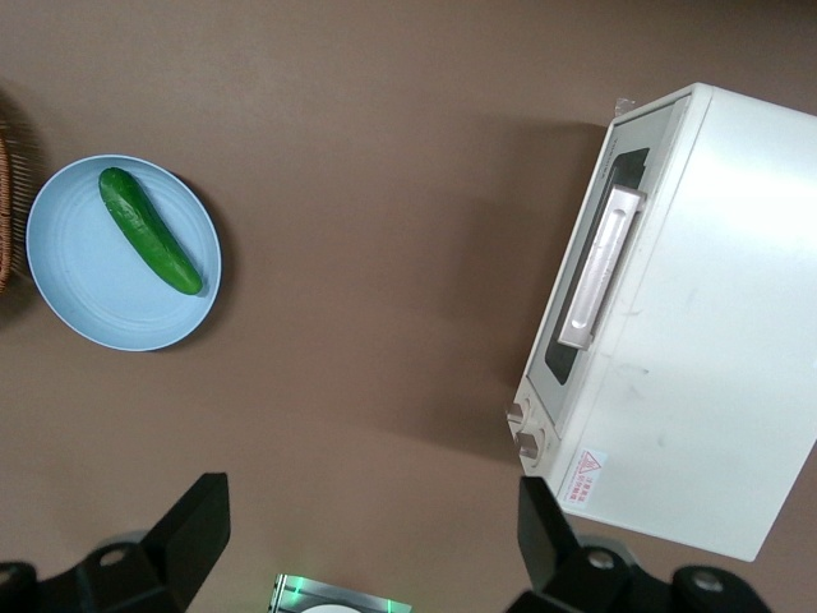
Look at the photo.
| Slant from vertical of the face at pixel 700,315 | 89° |
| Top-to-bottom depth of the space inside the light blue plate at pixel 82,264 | 1.7 cm |
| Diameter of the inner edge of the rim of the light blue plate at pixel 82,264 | 21.4 cm |
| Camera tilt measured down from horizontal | 78° |
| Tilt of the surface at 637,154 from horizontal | 87° |
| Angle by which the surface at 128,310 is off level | 1° |
